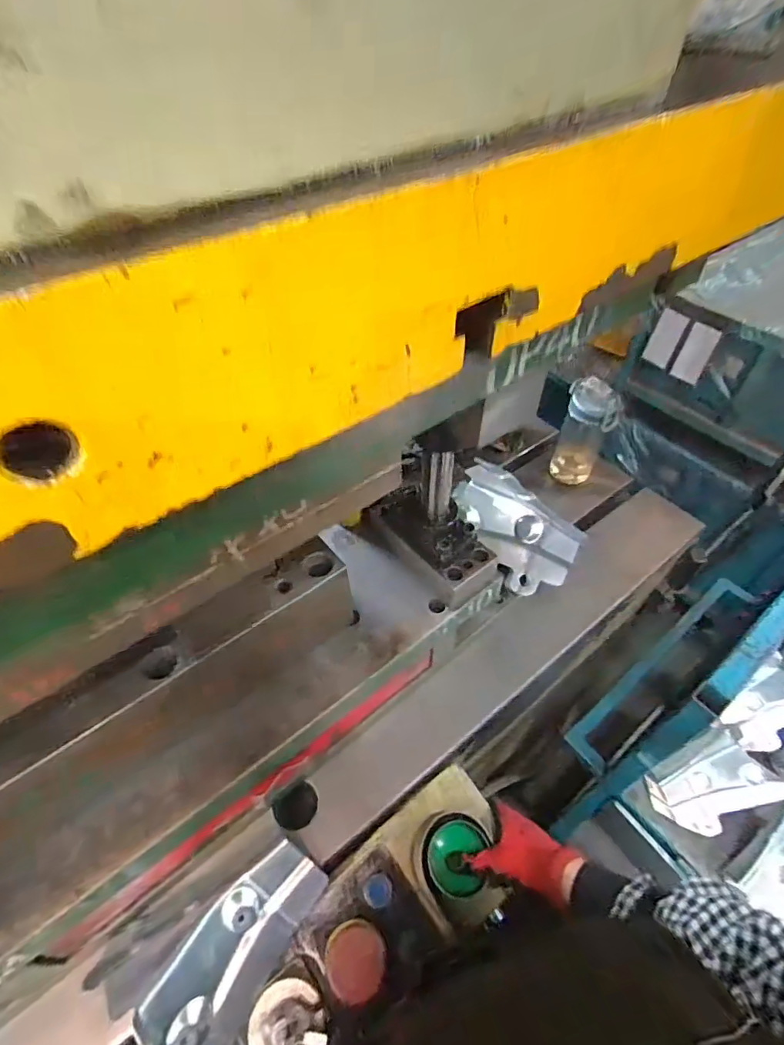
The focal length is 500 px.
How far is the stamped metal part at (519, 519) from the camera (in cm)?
70.3
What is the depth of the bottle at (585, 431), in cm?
84.3
